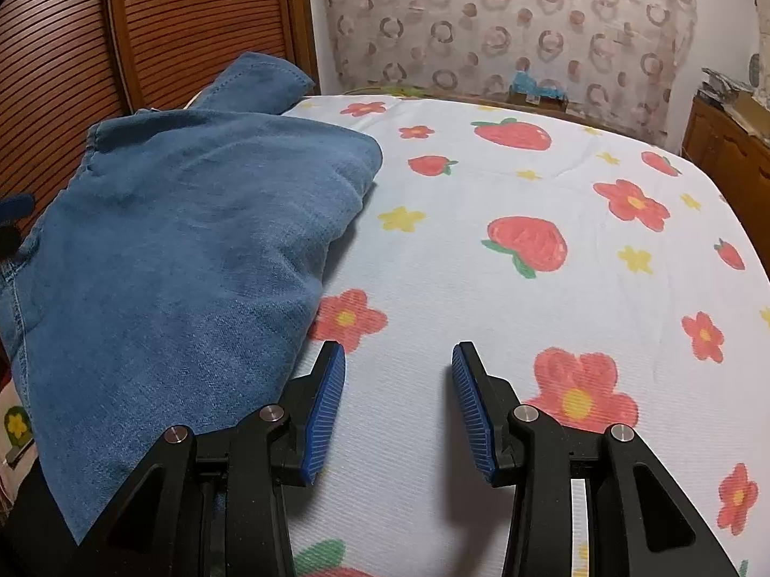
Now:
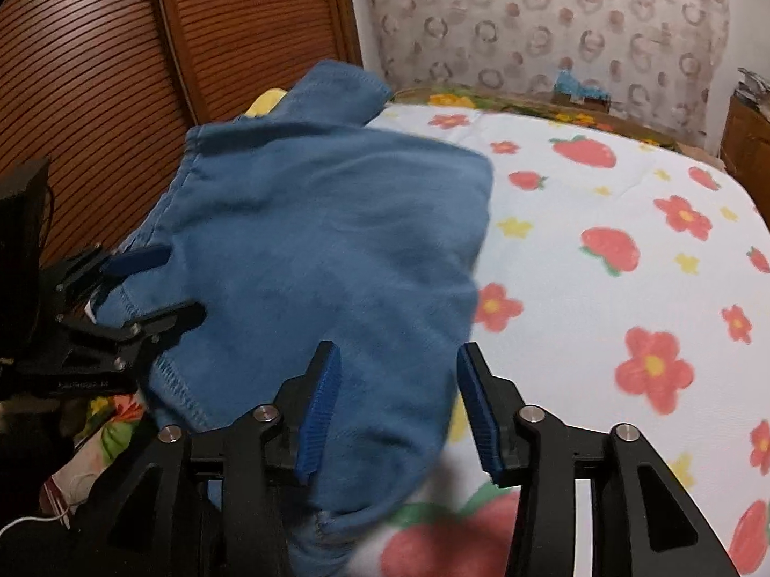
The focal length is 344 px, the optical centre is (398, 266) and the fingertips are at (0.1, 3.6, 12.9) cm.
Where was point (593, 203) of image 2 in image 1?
[512, 189]
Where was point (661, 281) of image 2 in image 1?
[596, 283]
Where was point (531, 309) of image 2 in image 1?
[400, 322]
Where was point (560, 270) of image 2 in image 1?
[451, 271]
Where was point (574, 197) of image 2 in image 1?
[489, 182]
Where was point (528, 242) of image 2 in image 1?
[415, 236]
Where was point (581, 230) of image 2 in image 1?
[490, 221]
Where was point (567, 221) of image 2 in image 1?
[473, 210]
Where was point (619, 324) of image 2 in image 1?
[528, 343]
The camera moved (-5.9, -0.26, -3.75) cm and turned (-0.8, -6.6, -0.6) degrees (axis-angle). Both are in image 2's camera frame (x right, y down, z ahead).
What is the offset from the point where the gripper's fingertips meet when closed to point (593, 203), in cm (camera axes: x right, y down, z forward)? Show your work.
Match in image 1: (512, 189)
Lens distortion: too large to triangulate
Depth by eye ~ 25.4 cm
Right of the camera ~ 16.5 cm
Down from the camera ~ -5.4 cm
Offset = (right, down, depth) - fingertips = (16.5, -5.4, 25.4) - (0.1, 3.6, 12.9) = (16.4, -9.0, 12.5) cm
Would the fingertips close on that exact spot? no
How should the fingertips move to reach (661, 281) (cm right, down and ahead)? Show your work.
Match in image 1: (596, 283)
Lens distortion: too large to triangulate
Depth by eye ~ 18.9 cm
Right of the camera ~ 18.5 cm
Down from the camera ~ 1.0 cm
Offset = (right, down, depth) - fingertips = (18.5, 1.0, 18.9) - (0.1, 3.6, 12.9) = (18.4, -2.6, 6.0) cm
Would the fingertips close on that exact spot? no
